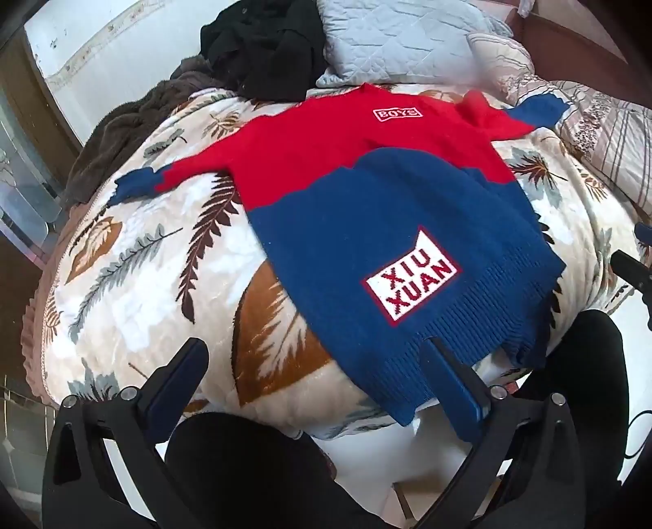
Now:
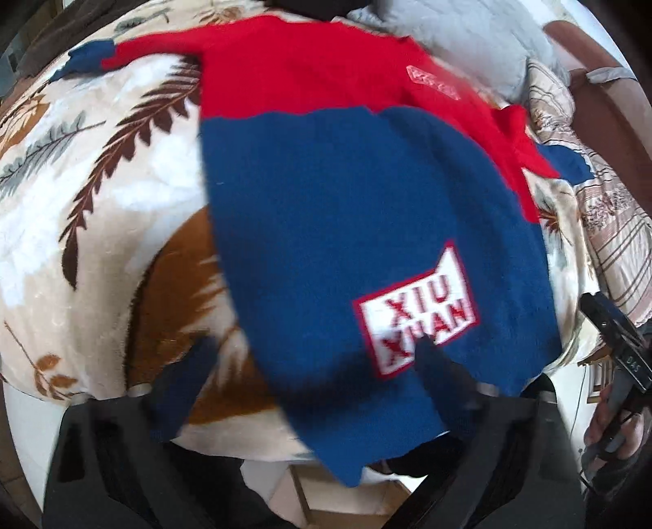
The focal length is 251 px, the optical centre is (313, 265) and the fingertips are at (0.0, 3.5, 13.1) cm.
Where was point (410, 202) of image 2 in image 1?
[386, 214]
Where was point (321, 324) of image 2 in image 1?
[345, 299]
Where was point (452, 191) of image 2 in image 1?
[415, 194]
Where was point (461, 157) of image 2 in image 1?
[415, 169]
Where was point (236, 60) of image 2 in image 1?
[252, 164]
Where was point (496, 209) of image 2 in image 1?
[453, 190]
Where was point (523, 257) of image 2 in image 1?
[482, 215]
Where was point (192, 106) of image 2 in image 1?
[237, 204]
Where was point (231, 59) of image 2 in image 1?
[248, 165]
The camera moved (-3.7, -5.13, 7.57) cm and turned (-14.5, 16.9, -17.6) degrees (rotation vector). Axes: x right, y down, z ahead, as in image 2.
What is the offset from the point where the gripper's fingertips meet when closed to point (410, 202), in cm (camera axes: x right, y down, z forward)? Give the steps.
Match in image 1: (386, 214)
Lens distortion: small
With the camera's turn undone = (386, 214) rotated by (14.5, -16.9, 17.6) degrees = (335, 163)
Disparity in x = 335 − 410 = -75 px
Pixels from centre = 335 − 313 = 22 px
Depth = (focal length × move right − pixels from centre × move ahead) / disparity = (251 × (-3.7) − 22 × 7.57) / (-75) = (-928.7 − 166.54) / (-75) = -1095.24 / (-75) = 14.6 cm
Right of the camera ≈ 6.1 cm
Down from the camera ≈ -4.0 cm
From the fingertips = (right, down, depth) − fingertips = (6.1, -4.0, 14.6) − (0.0, 3.5, 13.1) = (6.1, -7.5, 1.5) cm
Is that point where the fingertips would close? no
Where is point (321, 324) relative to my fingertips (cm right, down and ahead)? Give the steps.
Match in image 1: (345, 299)
Lens distortion: small
With the camera's turn undone = (345, 299) rotated by (14.5, -16.9, 17.6) degrees = (269, 232)
Disparity in y = 232 − 324 = -92 px
Pixels from centre = 232 − 265 = -33 px
Depth = (focal length × move down − pixels from centre × move ahead) / disparity = (251 × (-5.13) − (-33) × 7.57) / (-92) = (-1287.63 − (-249.81)) / (-92) = -1037.82 / (-92) = 11.3 cm
Right of the camera = (x − centre x) × depth / focal length = (321 − 313) × 11.3 / 251 = 0.4 cm
Down from the camera = (y − centre y) × depth / focal length = (324 − 265) × 11.3 / 251 = 2.7 cm
From the fingertips = (right, down, depth) − fingertips = (0.4, 2.7, 11.3) − (0.0, 3.5, 13.1) = (0.4, -0.8, -1.8) cm
Is that point where the fingertips would close? maybe
